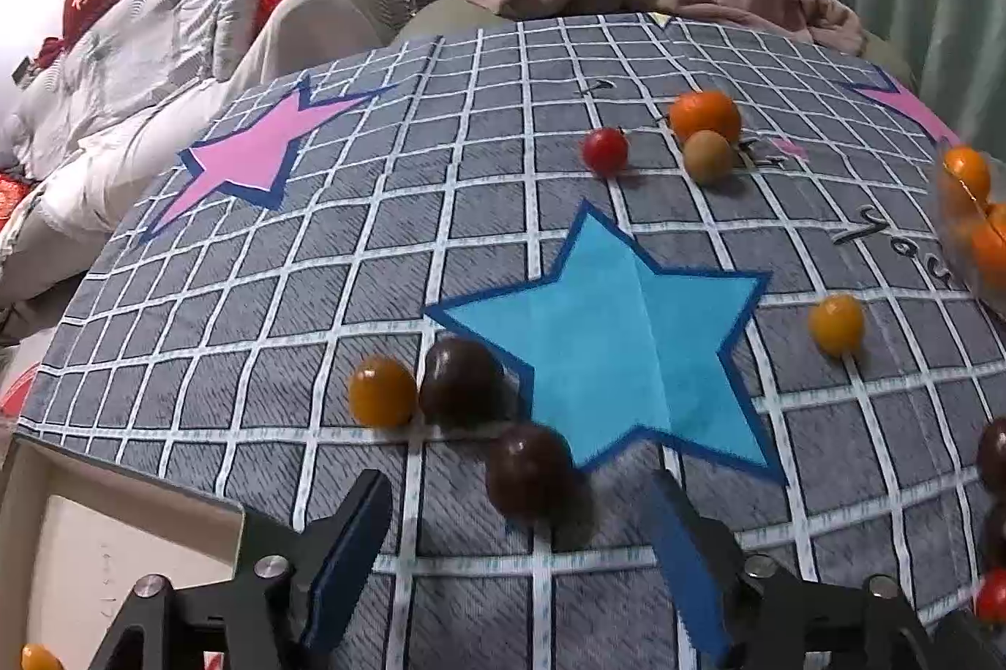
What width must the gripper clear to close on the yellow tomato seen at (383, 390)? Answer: 2.2 centimetres
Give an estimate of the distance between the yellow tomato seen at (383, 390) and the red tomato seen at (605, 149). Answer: 14.9 centimetres
